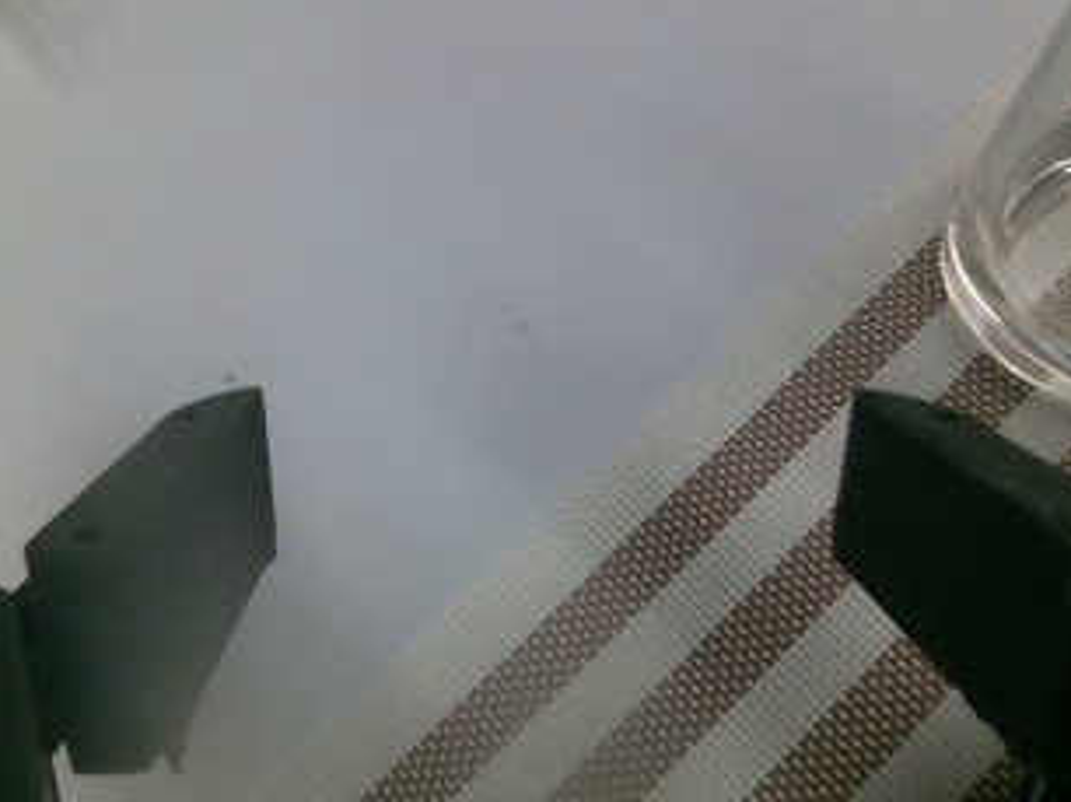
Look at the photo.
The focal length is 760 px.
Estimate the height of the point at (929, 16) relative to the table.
About 0.0 centimetres
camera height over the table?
About 15.7 centimetres
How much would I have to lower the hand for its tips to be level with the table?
About 4.9 centimetres
